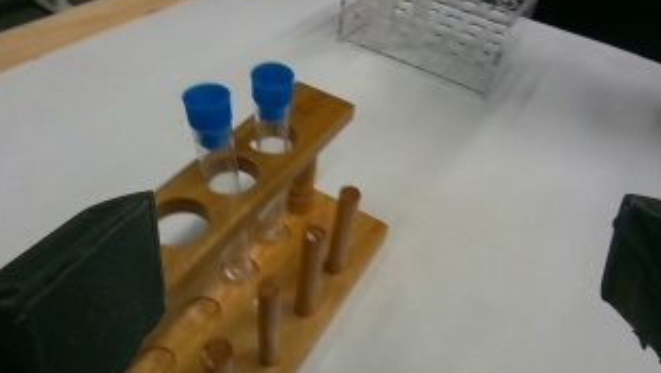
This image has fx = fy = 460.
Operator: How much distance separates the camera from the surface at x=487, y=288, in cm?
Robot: The depth is 26.1 cm.
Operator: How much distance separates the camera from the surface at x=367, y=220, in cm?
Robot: The depth is 27.0 cm.
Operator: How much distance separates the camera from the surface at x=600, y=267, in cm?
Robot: The depth is 27.9 cm.
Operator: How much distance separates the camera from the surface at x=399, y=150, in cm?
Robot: The depth is 34.4 cm.
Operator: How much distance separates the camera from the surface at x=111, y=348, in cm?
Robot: The depth is 7.2 cm.
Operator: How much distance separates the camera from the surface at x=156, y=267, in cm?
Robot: The depth is 8.4 cm.
